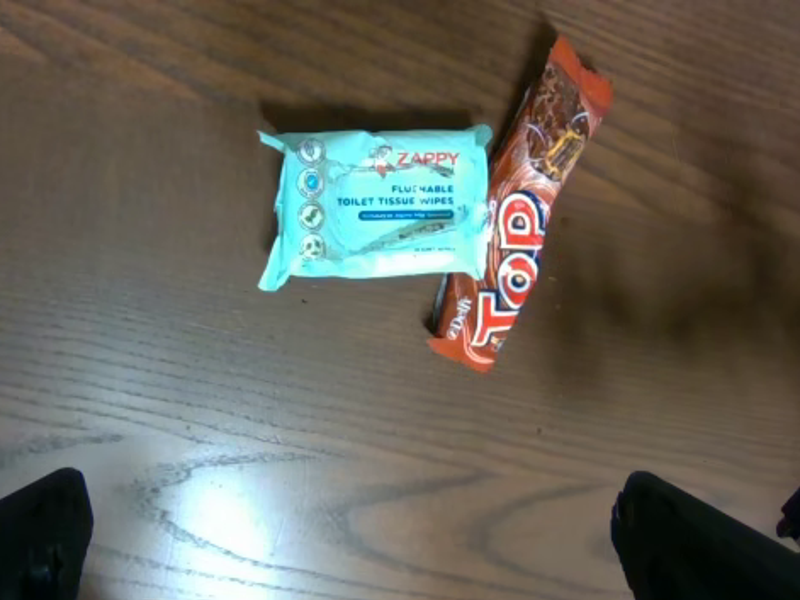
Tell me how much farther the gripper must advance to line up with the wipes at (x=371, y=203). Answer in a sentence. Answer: Along the gripper's pointing direction, the wipes at (x=371, y=203) lies ahead of the fingertips by 198 mm.
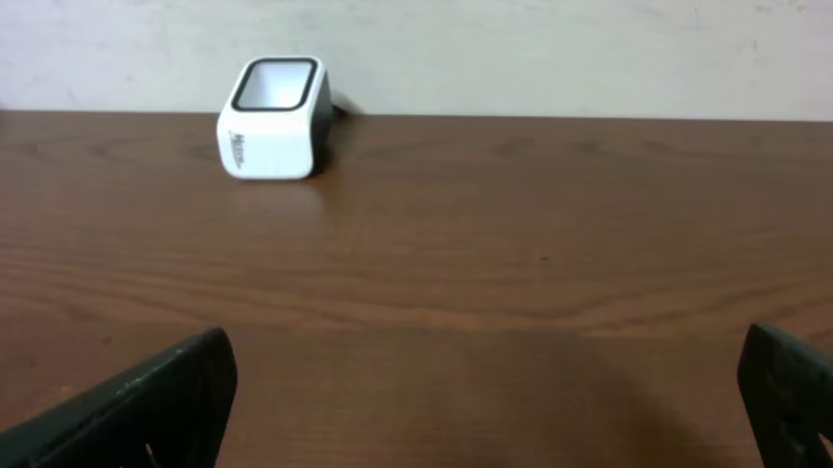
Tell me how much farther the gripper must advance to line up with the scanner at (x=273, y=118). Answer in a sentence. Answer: Along the gripper's pointing direction, the scanner at (x=273, y=118) lies ahead of the fingertips by 369 mm.
